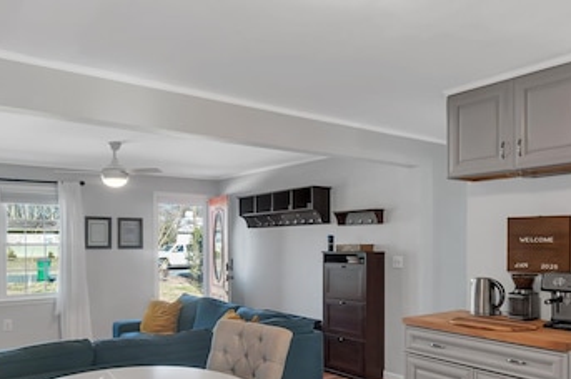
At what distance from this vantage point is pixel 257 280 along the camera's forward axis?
6.75 m

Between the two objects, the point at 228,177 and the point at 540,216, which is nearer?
the point at 540,216

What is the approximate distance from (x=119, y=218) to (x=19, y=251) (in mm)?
1285

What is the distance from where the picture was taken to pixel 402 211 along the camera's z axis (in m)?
5.04

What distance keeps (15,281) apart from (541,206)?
18.3 feet

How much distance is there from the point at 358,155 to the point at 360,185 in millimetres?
1394

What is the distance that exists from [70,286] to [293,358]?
3478 mm

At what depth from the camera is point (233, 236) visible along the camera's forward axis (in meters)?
7.22

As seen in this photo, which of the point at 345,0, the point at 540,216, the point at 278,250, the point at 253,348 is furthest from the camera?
the point at 278,250

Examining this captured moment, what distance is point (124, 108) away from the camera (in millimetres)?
2907

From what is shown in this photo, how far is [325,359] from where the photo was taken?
208 inches

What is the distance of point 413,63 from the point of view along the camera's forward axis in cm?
290

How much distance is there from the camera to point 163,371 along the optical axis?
8.18 ft

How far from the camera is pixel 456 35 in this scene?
2.55m

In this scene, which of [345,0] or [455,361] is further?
[455,361]

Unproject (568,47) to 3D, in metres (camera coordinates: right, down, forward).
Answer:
(1.40, -0.69, 2.75)

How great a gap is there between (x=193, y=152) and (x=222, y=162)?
0.75 m

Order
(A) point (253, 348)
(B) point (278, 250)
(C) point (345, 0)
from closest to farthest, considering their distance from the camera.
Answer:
(C) point (345, 0) → (A) point (253, 348) → (B) point (278, 250)

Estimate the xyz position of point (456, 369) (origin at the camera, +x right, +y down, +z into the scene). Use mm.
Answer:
(959, 1023, 2844)

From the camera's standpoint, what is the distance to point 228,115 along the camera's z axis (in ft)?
11.0

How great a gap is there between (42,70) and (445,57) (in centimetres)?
210

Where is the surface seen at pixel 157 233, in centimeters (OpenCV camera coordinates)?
(-178, 62, 686)
